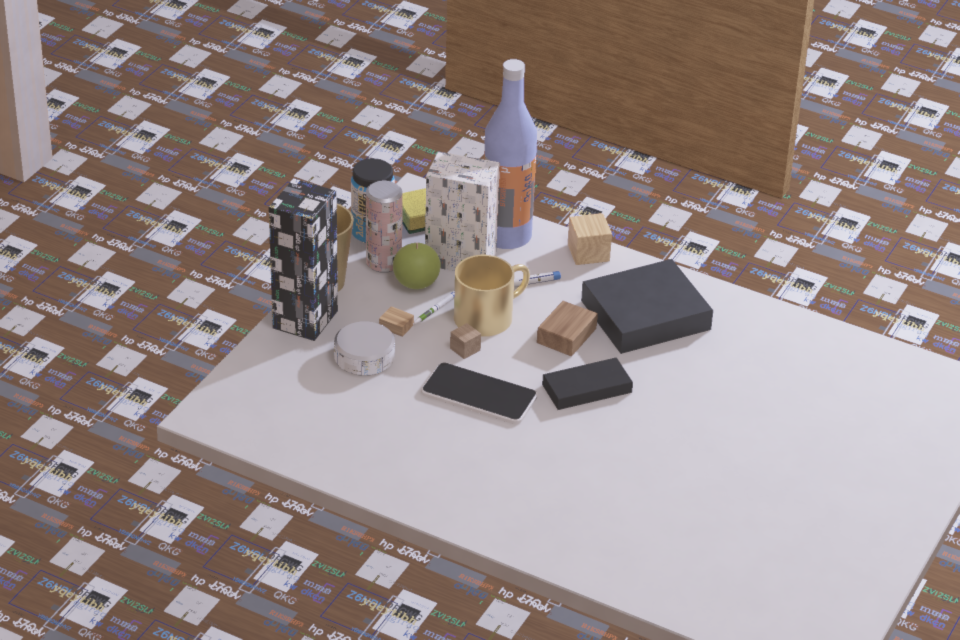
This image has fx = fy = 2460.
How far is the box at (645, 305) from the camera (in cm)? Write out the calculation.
True size: about 15.4 cm
Edges: (597, 318), (698, 291)
Size in pixels = sqrt((698 - 597)^2 + (318 - 291)^2) = 105 px
Distance from the camera = focal length * true size / size in pixels = 2460 * 15.4 / 105 = 360.8 cm
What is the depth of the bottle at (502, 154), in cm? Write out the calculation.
True size: about 7.4 cm
Edges: (484, 154), (535, 154)
Size in pixels = 535 - 484 = 51 px
Distance from the camera = focal length * true size / size in pixels = 2460 * 7.4 / 51 = 356.9 cm
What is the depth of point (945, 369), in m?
3.47
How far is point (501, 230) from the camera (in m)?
3.64
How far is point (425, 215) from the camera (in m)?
3.67
